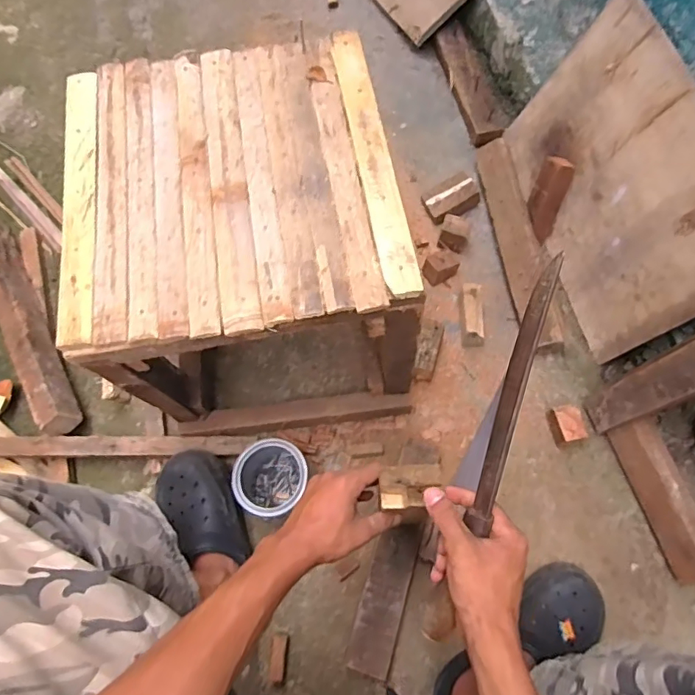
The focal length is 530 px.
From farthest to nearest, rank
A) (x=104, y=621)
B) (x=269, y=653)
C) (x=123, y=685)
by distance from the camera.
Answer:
(x=269, y=653) > (x=104, y=621) > (x=123, y=685)

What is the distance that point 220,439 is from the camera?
0.875 meters

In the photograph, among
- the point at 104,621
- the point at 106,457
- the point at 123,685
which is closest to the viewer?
the point at 123,685

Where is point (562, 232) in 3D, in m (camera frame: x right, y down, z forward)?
(0.393, -0.211, 0.966)

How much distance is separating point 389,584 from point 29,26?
1496 mm

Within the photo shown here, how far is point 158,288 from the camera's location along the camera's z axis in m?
0.552

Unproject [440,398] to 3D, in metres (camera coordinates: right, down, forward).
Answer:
(0.161, 0.088, 0.911)

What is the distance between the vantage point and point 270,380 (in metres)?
0.939

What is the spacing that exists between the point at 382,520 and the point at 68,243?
45.3 centimetres

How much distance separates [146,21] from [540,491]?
1.375m

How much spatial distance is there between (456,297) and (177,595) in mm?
665

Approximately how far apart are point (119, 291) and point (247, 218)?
155mm

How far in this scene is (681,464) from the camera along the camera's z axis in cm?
86.9

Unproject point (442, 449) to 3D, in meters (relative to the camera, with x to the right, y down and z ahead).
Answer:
(0.158, 0.170, 0.879)

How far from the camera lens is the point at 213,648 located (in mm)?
406

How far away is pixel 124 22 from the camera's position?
4.241ft

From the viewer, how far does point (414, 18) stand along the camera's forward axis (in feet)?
3.775

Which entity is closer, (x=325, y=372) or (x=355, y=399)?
(x=355, y=399)

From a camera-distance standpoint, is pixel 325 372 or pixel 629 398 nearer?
pixel 629 398

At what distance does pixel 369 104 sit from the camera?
2.026 ft

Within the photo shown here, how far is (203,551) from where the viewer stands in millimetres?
740

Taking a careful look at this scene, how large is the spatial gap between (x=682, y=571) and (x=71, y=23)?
1.708 metres

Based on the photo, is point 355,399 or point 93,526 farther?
point 355,399
